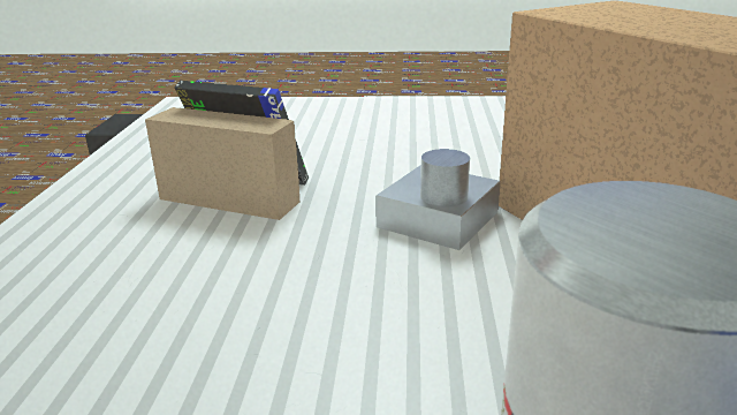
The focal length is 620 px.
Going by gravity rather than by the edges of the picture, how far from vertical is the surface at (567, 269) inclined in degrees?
About 45°.
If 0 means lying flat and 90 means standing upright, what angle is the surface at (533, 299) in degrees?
About 90°.
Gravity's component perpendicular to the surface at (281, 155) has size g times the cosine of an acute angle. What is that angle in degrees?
About 90°.
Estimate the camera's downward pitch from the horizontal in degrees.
About 26°.
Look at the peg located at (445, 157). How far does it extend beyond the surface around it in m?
About 0.027 meters.
